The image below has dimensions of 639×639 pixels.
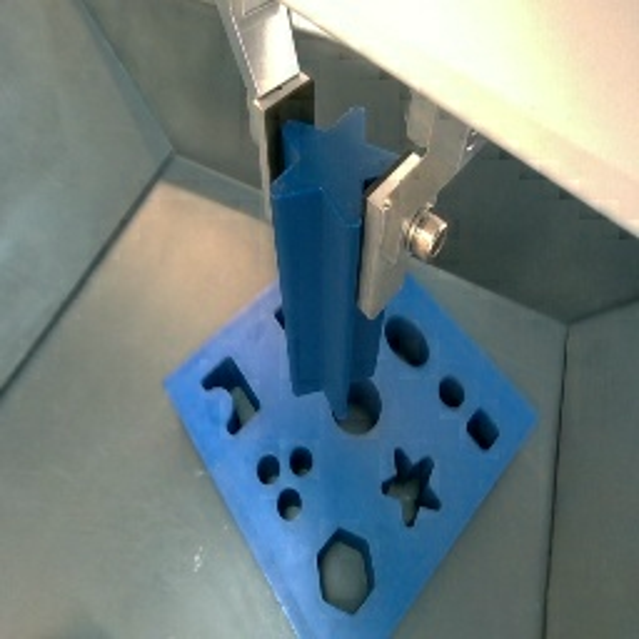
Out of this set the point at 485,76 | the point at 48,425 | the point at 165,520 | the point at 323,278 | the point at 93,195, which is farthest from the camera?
the point at 93,195

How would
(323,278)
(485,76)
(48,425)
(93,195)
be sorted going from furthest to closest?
(93,195), (48,425), (323,278), (485,76)

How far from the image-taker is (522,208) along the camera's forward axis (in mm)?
361

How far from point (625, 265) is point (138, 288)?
48.9cm

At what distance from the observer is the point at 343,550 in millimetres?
328

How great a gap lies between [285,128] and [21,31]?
45.9 centimetres

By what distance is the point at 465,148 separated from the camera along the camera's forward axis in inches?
3.58

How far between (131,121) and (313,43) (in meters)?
0.266

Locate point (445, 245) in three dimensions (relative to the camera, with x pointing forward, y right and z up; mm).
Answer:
(423, 145, 60)

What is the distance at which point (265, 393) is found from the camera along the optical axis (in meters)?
0.334

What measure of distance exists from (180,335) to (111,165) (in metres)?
0.197

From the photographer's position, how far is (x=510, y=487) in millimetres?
348

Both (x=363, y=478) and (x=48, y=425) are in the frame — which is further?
(x=48, y=425)

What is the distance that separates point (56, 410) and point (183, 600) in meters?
0.194

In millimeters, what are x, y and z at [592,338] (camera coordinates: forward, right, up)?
(380, 276, -14)

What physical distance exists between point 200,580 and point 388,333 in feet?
0.759

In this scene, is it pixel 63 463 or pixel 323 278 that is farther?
pixel 63 463

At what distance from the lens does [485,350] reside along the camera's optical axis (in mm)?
402

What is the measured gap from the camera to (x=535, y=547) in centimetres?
32.9

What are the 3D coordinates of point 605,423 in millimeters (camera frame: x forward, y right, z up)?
(334, 254, -68)

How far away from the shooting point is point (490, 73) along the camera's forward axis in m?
0.067

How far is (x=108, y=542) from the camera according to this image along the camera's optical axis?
0.335 metres
